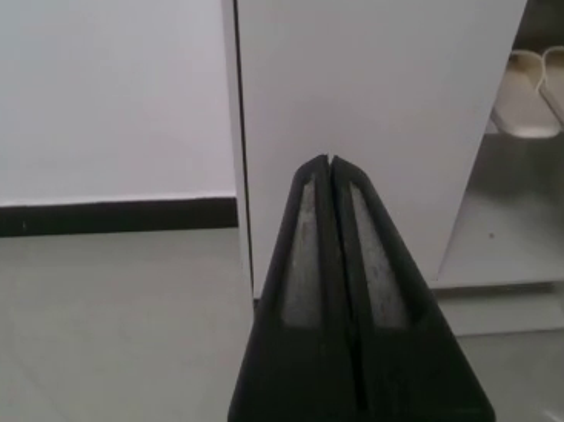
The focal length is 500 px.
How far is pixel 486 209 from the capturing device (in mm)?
778

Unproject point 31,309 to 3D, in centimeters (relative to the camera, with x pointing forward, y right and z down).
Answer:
(81.8, -40.1, 15.7)

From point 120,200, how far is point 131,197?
1.9cm

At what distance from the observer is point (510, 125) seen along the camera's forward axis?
22.01 inches

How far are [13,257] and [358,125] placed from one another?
27.64 inches

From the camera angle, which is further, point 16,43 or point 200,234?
point 200,234

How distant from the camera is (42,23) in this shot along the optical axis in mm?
667

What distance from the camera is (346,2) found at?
1.285ft

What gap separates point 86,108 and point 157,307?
12.96 inches

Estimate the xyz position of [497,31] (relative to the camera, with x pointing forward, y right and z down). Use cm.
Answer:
(42.4, 18.4, -15.4)

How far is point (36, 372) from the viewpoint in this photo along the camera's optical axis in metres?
0.746

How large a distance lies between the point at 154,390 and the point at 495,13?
635 millimetres

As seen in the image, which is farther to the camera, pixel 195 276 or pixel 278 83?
pixel 195 276

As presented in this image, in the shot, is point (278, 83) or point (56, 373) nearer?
point (278, 83)

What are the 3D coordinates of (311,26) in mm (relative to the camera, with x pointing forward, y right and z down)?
(402, 23, -149)

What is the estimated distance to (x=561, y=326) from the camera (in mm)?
777

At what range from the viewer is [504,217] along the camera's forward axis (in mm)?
768

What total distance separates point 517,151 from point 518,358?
34.5 centimetres

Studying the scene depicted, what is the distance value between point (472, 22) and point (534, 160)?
0.512 m

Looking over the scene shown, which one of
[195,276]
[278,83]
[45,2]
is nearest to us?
[278,83]

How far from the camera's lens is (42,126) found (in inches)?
30.49

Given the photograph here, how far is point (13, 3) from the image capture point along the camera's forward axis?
647mm

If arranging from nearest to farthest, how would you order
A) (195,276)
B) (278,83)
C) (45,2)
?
1. (278,83)
2. (45,2)
3. (195,276)
